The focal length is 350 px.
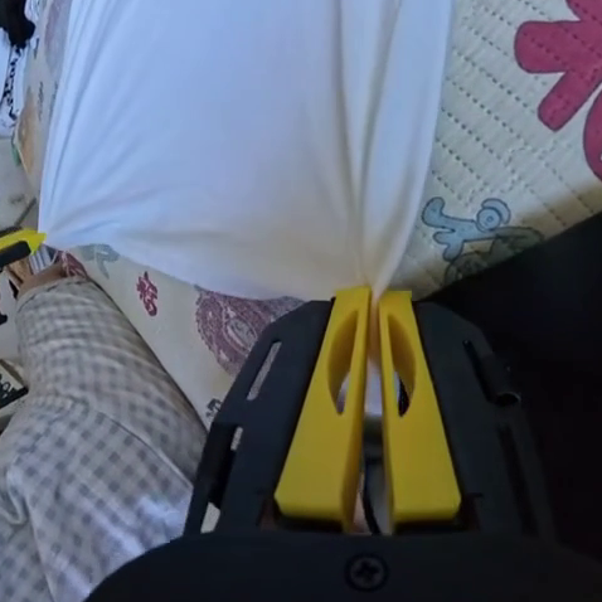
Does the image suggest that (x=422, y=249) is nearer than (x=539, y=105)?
No

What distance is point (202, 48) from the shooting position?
200 mm

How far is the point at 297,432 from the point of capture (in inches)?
2.92

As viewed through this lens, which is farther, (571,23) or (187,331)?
(187,331)

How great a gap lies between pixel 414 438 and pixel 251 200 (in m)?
0.190

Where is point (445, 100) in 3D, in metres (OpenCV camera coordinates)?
(0.065, -0.096, 0.142)

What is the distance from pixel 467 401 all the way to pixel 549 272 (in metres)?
0.098

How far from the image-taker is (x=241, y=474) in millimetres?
68

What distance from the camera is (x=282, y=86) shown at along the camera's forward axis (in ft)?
0.594

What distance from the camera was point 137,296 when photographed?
400 millimetres

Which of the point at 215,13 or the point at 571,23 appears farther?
the point at 215,13

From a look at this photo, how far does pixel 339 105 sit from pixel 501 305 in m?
0.130

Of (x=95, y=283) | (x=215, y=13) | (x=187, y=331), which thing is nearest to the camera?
(x=215, y=13)

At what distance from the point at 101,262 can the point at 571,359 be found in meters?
0.504

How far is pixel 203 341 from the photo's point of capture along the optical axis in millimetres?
330

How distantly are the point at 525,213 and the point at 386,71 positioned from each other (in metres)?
0.094

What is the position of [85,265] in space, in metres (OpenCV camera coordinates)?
(-0.323, -0.051, 0.481)

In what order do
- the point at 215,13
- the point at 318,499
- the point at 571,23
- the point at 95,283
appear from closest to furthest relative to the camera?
the point at 318,499 → the point at 571,23 → the point at 215,13 → the point at 95,283

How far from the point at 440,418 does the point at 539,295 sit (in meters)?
0.103

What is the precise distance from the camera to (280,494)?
0.206 feet

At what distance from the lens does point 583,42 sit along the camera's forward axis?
0.093 metres

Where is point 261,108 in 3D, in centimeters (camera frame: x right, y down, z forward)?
(-2.7, -11.3, 19.4)

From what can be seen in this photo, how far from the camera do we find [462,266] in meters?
0.163
